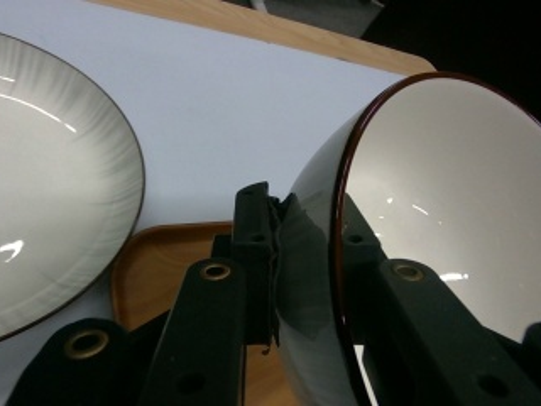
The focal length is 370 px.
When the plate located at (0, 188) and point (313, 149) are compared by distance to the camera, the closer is the plate located at (0, 188).
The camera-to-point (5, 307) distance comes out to fifteen centimetres.
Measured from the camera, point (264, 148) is thirty centimetres away.
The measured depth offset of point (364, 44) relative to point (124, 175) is thirty-six centimetres.
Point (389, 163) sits seventeen centimetres from the camera.
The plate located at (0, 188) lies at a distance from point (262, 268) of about seventeen centimetres.
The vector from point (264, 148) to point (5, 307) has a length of twenty-one centimetres.
